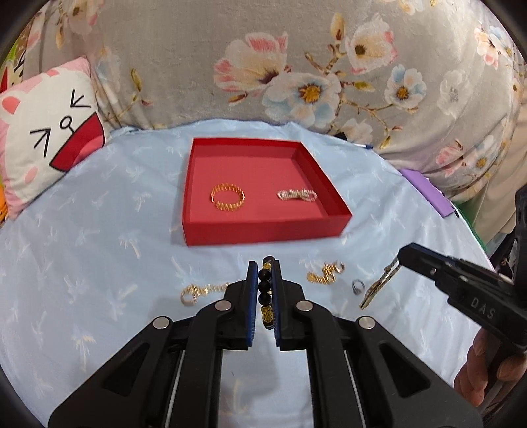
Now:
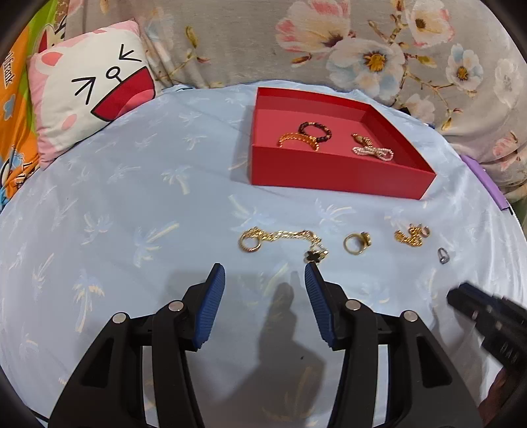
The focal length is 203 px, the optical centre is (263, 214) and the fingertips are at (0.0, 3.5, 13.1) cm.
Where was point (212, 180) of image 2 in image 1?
[156, 245]
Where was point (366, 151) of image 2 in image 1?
[289, 196]
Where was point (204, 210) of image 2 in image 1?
[153, 273]
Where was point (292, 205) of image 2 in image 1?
[219, 262]
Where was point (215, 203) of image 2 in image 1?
[161, 265]
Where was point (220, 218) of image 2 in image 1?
[165, 278]
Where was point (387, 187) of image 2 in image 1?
[305, 233]
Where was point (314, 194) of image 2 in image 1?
[239, 248]
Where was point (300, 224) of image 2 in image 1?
[224, 278]
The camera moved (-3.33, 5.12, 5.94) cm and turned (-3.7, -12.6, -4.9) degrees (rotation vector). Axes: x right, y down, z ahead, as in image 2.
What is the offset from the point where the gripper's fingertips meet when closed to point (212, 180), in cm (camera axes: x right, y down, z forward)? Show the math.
Match in image 1: (156, 245)
Lens distortion: too large to triangulate
Depth ≈ 21.6 cm
Right of the camera ≈ -5.6 cm
Down from the camera ≈ -3.6 cm
Offset = (right, down, depth) − fingertips = (-5.6, -3.6, 21.6) − (0.0, 3.5, 13.1) = (-5.6, -7.1, 8.5) cm
Is that point where the fingertips would close? no
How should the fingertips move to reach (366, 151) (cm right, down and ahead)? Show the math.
Match in image 1: (289, 196)
Lens distortion: too large to triangulate
Depth ≈ 28.1 cm
Right of the camera ≈ 16.2 cm
Down from the camera ≈ -9.9 cm
Offset = (right, down, depth) − fingertips = (16.2, -9.9, 28.1) − (0.0, 3.5, 13.1) = (16.2, -13.4, 15.0) cm
Is that point where the fingertips would close? no
